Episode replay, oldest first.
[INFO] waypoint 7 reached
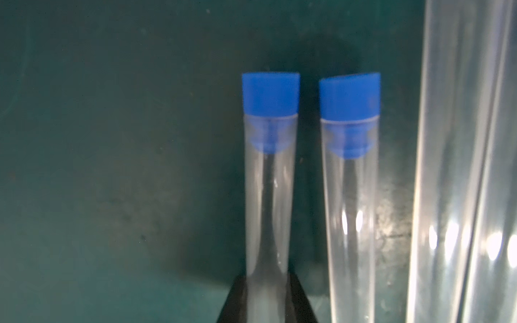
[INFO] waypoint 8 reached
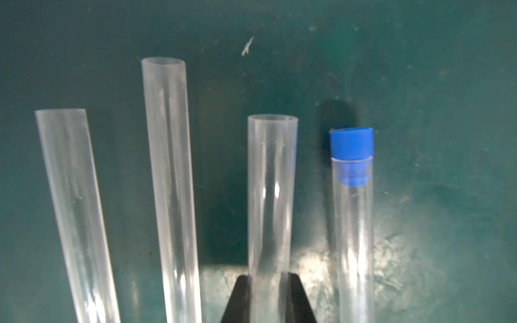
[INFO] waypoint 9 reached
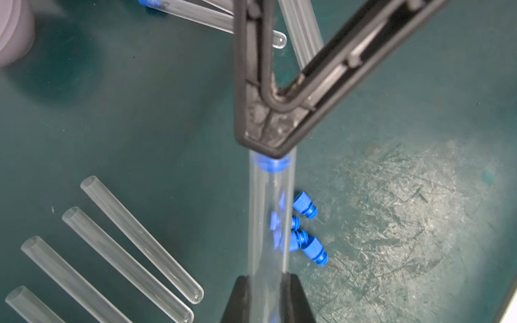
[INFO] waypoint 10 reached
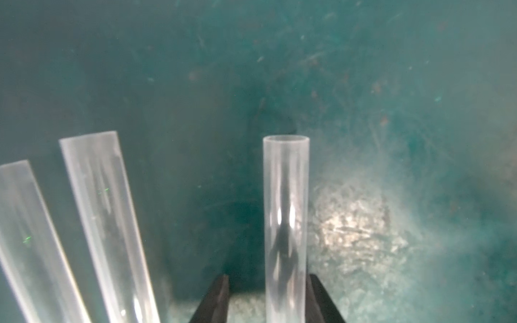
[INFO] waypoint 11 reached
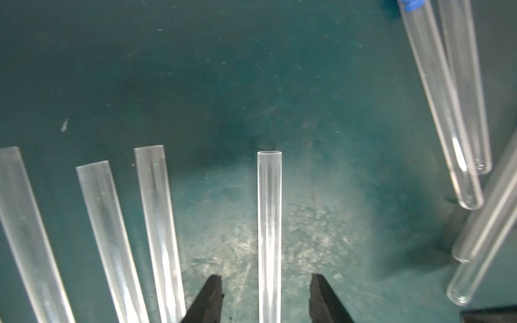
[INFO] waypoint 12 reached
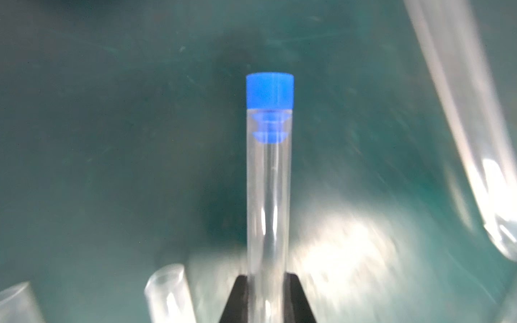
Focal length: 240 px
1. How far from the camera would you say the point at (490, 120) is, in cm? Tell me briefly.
It's 10.2 cm away.
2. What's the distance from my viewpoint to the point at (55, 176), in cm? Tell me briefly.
Somewhere near 10.5 cm.
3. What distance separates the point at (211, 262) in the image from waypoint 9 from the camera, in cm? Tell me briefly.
21.9 cm from the camera.
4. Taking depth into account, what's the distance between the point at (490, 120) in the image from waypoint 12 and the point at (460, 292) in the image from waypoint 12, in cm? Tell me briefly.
Just about 7.7 cm.
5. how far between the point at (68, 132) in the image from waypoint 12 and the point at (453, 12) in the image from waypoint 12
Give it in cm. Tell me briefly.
It comes to 16.5 cm.
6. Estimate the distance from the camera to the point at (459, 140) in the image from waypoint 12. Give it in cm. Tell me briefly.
10.3 cm.
